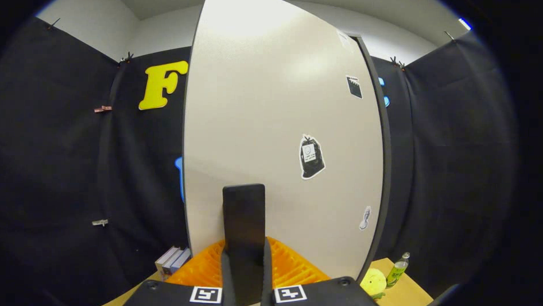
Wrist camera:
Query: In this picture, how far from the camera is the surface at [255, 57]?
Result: 6.5 inches
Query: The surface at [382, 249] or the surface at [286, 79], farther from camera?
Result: the surface at [382, 249]
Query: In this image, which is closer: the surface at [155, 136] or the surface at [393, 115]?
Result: the surface at [155, 136]
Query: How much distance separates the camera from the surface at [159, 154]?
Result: 30.4 inches
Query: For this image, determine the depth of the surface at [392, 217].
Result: 36.8 inches
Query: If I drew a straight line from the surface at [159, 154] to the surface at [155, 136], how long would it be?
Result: 4.0 inches
